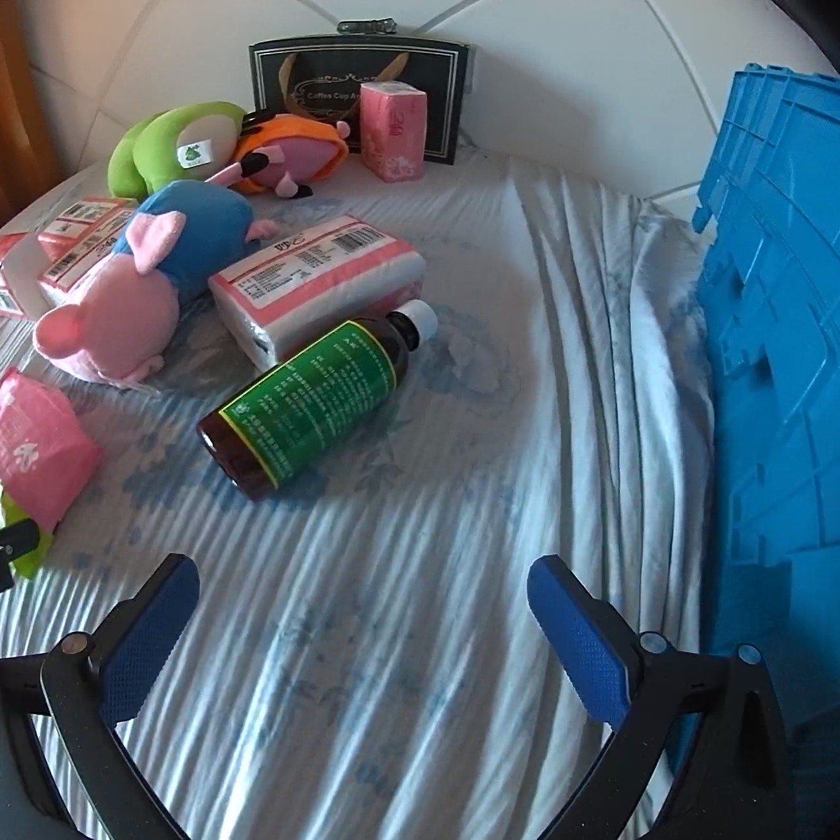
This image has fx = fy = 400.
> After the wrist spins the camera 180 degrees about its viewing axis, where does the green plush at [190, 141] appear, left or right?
right
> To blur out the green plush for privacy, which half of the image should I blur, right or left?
left
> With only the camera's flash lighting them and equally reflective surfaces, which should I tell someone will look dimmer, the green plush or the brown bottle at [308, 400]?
the green plush
